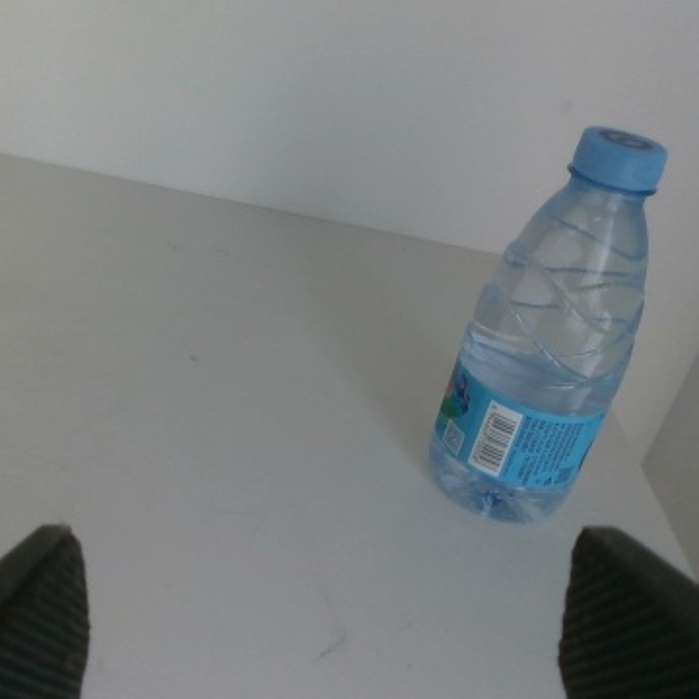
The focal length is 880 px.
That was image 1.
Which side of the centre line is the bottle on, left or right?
Right
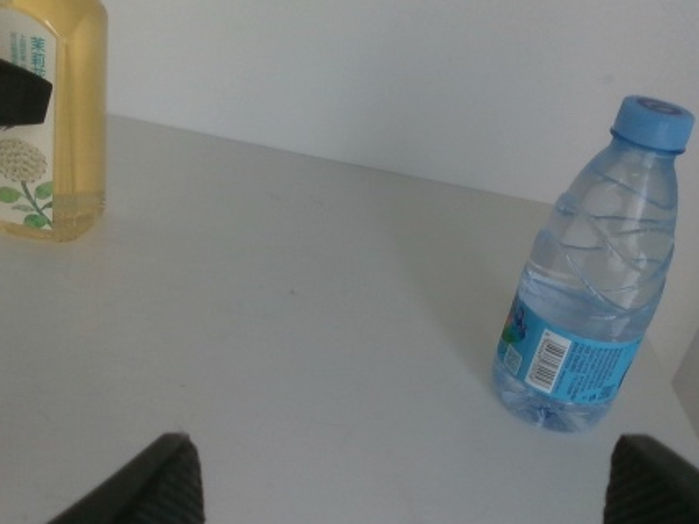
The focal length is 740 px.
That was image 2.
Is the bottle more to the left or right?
Right
